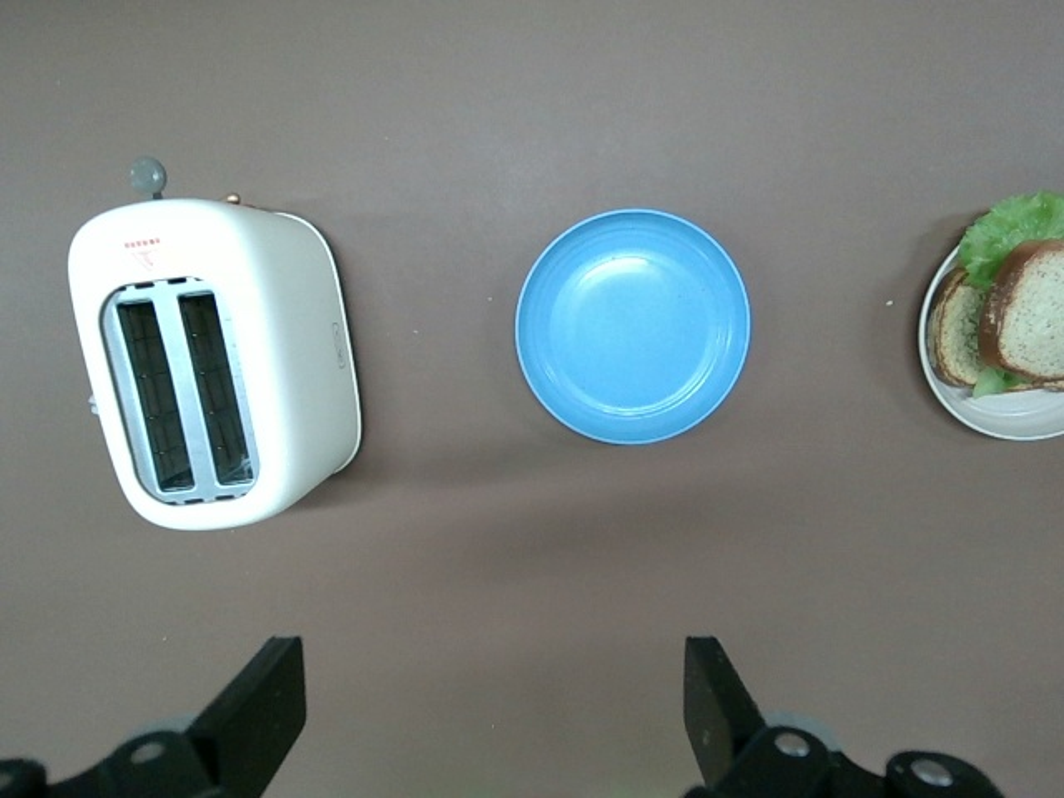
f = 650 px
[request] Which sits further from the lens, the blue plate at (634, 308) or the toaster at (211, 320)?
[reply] the blue plate
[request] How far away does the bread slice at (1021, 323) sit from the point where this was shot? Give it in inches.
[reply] approximately 19.4in
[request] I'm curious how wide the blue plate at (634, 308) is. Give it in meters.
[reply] approximately 0.197m
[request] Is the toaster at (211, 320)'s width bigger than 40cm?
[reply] no
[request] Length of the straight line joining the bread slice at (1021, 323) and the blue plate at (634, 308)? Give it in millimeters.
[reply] approximately 298mm
